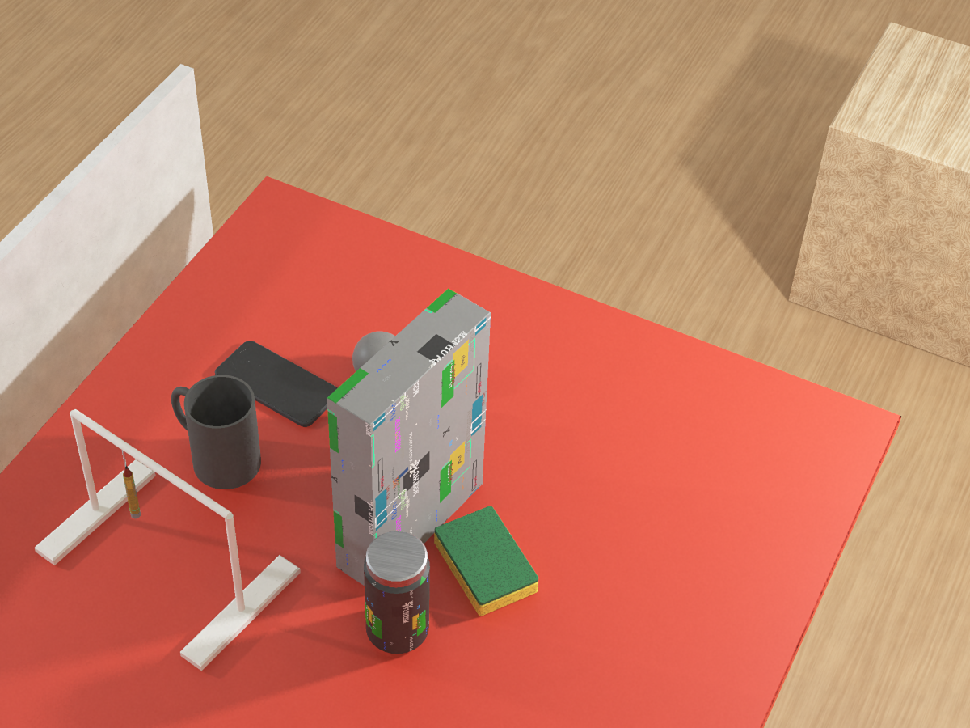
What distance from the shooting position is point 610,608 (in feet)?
6.216

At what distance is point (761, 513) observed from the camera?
1.989 metres

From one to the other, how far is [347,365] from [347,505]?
343mm

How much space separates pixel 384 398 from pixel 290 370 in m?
0.423

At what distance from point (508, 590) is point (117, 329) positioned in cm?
77.4

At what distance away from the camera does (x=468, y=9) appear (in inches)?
152.59

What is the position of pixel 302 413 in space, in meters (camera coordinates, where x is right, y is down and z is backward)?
(-0.218, 0.060, -2.057)

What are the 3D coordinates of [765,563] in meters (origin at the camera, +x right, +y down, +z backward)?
(0.317, 0.225, -1.942)

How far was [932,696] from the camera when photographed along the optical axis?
2.719 meters

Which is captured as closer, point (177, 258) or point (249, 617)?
point (249, 617)

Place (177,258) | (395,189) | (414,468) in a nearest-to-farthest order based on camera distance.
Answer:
(414,468), (177,258), (395,189)

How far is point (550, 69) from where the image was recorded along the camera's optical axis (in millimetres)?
3740

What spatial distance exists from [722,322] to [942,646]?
76.9 centimetres

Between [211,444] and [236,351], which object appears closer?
[211,444]

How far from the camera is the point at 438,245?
7.440 ft

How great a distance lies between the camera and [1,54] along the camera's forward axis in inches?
146.29

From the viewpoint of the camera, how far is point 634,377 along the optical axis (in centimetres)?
212.3
